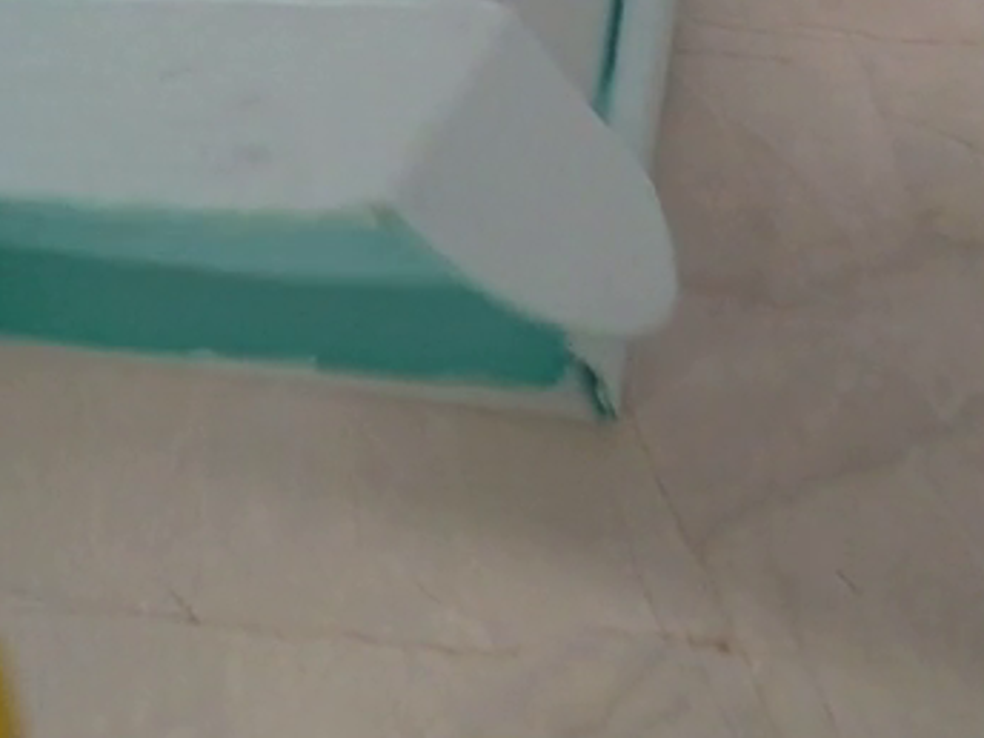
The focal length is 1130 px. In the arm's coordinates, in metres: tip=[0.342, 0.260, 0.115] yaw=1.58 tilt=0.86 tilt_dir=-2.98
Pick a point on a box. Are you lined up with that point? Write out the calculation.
Box: at (224, 70)
Where the gripper would land if lowered vertically: (639, 696)
Gap right in the image ≈ -0.026 m
Gap up in the image ≈ 0.055 m
Image right, in the arm's axes = (cos(yaw), sin(yaw)) = (cos(1.58), sin(1.58)) = (-0.009, 1.000)
Image up, in the arm's axes = (-sin(yaw), cos(yaw)) = (-1.000, -0.009)
Move = gap right × image right + gap up × image up = -0.026 × (-0.009, 1.000) + 0.055 × (-1.000, -0.009) = (-0.055, -0.026) m
Target = tip + move = (0.342, 0.260) + (-0.055, -0.026) = (0.287, 0.234) m
Length of the move = √((-0.055)² + (-0.026)²) = 0.061 m
Lined up (within 0.02 m)? 0.061 ≥ 0.02, so no
